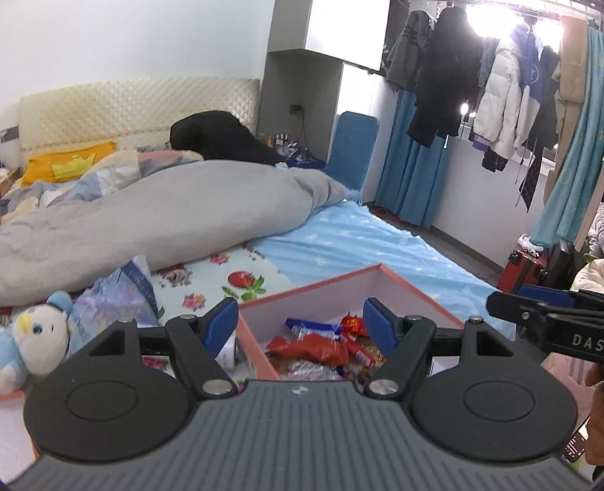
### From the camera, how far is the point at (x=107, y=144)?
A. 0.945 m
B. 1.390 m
B. 1.390 m

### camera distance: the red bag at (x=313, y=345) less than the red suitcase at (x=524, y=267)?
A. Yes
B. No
A. Yes

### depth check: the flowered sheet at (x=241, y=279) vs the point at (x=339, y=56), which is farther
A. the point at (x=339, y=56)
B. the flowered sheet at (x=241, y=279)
A. the point at (x=339, y=56)

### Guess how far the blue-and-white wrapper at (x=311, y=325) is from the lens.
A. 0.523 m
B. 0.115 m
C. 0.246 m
A. 0.523 m

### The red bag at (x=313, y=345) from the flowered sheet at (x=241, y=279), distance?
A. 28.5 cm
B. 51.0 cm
A. 28.5 cm

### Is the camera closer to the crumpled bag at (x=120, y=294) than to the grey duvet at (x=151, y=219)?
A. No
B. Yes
B. Yes

